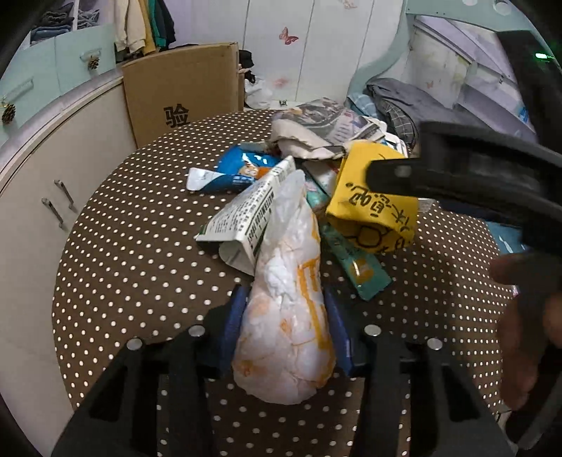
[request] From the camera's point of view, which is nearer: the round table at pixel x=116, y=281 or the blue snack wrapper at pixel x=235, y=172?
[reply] The round table is closest.
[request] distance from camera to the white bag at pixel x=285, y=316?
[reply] Roughly 9.1 cm from the viewpoint.
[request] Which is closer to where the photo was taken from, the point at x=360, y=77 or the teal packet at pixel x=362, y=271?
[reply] It looks like the teal packet at pixel x=362, y=271 is nearer.
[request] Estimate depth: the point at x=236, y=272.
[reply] It's roughly 15.2 cm from the lens.
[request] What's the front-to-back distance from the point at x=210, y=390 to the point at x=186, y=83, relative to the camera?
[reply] Roughly 47.9 cm farther from the camera.
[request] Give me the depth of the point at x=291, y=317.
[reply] Somewhere near 9.1 cm.
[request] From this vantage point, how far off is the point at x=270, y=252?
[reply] About 10.9 cm.
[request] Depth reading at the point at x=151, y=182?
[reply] Maybe 20.6 cm.
